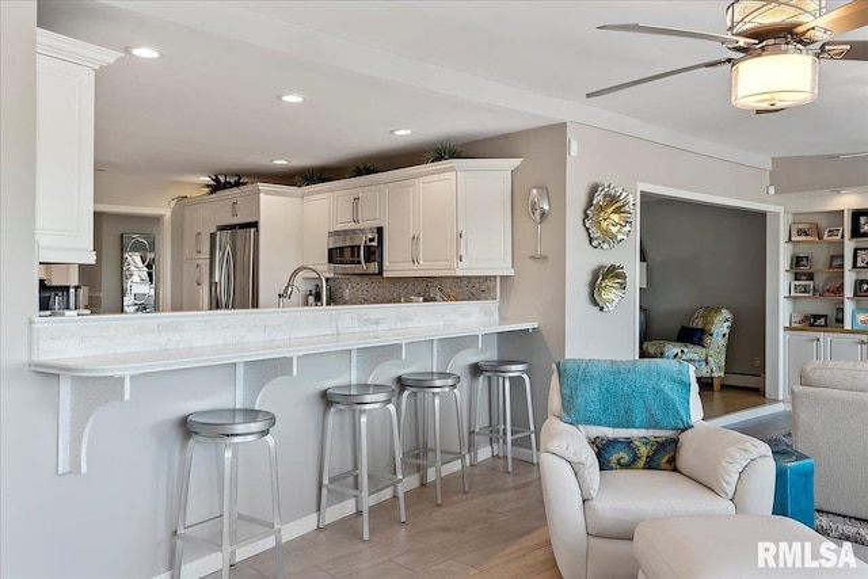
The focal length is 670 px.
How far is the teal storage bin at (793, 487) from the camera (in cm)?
323.8
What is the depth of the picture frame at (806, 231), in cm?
734.8
